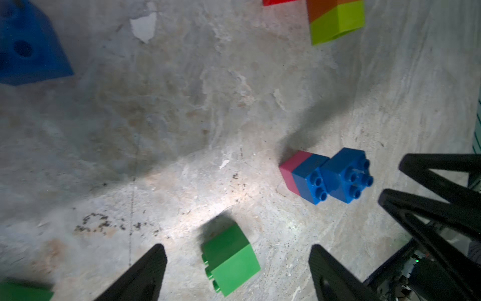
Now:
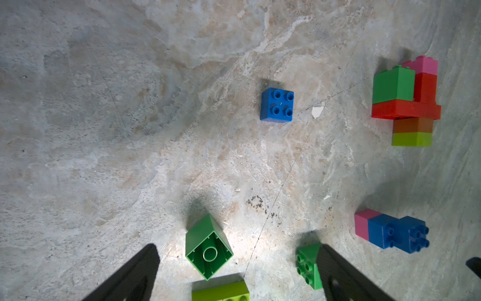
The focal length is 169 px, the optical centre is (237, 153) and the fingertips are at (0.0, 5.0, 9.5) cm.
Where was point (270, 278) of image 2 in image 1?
[177, 294]
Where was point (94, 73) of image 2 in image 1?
out of view
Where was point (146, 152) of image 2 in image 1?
out of view
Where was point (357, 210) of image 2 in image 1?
[281, 161]
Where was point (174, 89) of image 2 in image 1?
out of view
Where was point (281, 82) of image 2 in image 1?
out of view
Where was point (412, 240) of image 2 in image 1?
[350, 184]
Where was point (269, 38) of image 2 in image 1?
out of view
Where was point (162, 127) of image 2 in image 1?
out of view
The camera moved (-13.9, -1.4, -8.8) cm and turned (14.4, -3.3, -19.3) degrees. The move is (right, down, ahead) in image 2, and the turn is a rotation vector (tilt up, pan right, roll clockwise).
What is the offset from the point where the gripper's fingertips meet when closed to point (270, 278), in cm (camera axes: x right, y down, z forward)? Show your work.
In image 1: (177, 294)
Lens distortion: small
With the camera's turn undone = (177, 294) rotated by (-14.4, 3.3, 19.3) degrees = (111, 342)
Disparity in x = 111 - 270 = -159 px
Pixels from centre = 111 - 237 = -126 px
Depth = (focal length * move right - pixels from centre * move ahead) / disparity = (169 * (-13.9) - (-126) * (-8.8)) / (-159) = (-2349.1 - 1108.8) / (-159) = -3457.9 / (-159) = 21.7 cm
Right of the camera: about 4.3 cm
Down from the camera: about 15.0 cm
Offset = (right, down, depth) - fingertips = (4.3, 15.0, 21.7) - (0.0, 5.0, 9.5) = (4.3, 10.0, 12.2) cm
If I closed now, would that point be between the fingertips? no
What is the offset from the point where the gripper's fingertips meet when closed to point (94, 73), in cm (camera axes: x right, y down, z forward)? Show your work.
In image 1: out of view, so can't triangulate
Estimated depth: about 15.8 cm
Right of the camera: about -13.4 cm
Down from the camera: about -7.0 cm
Offset = (right, down, depth) - fingertips = (-13.4, -7.0, 15.8) - (0.0, 5.0, 9.5) = (-13.4, -12.0, 6.3) cm
If I closed now, would that point be between the fingertips? no
